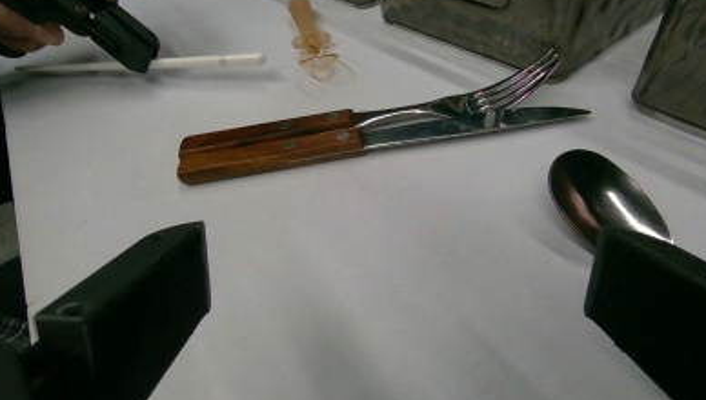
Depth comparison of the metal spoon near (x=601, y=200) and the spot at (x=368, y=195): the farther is the spot at (x=368, y=195).
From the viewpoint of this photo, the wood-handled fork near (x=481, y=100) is 0.201m away.
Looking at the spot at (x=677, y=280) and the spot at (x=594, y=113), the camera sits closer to the spot at (x=677, y=280).
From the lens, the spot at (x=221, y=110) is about 0.255m away.
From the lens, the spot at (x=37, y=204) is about 0.225m away.
